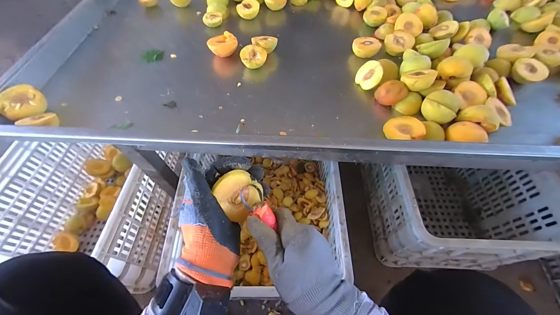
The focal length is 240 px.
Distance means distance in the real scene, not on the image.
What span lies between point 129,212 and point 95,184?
1.144ft

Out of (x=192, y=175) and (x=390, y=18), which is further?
(x=390, y=18)

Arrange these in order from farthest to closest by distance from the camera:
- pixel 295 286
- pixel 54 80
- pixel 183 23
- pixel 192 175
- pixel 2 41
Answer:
pixel 2 41 > pixel 183 23 > pixel 54 80 > pixel 192 175 > pixel 295 286

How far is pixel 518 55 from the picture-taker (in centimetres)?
50.9

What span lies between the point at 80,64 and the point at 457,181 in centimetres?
116.1

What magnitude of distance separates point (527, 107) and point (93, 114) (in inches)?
35.18

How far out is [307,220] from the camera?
0.609 meters

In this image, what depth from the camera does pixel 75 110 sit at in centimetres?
50.0

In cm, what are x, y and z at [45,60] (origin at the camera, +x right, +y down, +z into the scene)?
(-54.2, -22.3, 54.8)

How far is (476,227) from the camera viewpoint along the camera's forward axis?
72.5cm

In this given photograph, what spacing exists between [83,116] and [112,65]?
179mm

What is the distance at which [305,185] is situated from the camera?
2.291 feet

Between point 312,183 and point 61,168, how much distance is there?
756 millimetres

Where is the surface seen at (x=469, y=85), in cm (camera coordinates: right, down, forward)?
(35.9, -13.6, 45.1)

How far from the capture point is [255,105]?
506 millimetres

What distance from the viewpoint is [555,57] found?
494 millimetres

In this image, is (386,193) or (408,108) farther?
(386,193)

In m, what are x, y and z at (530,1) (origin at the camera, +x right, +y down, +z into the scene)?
(0.665, -0.415, 0.629)

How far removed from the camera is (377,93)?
486 millimetres

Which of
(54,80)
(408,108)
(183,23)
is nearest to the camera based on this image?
(408,108)

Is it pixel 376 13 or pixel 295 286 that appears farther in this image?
pixel 376 13

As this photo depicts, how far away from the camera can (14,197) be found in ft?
1.965

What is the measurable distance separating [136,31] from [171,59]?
19.8cm
